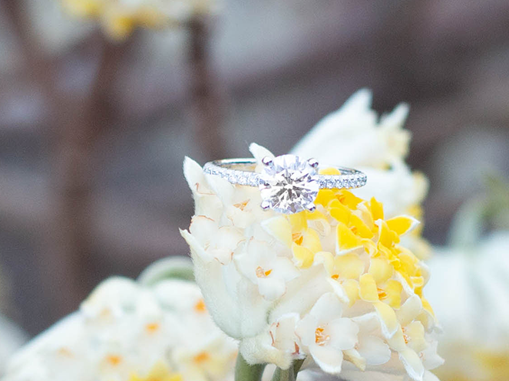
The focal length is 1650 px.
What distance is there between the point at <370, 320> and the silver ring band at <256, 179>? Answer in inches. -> 0.8 in
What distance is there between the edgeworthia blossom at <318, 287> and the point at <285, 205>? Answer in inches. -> 0.4 in
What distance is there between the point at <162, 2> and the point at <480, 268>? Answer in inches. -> 2.9 in
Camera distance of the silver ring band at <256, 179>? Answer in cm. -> 18.6 cm
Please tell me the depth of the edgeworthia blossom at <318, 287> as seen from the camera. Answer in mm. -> 181 mm
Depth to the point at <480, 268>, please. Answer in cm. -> 30.0 cm
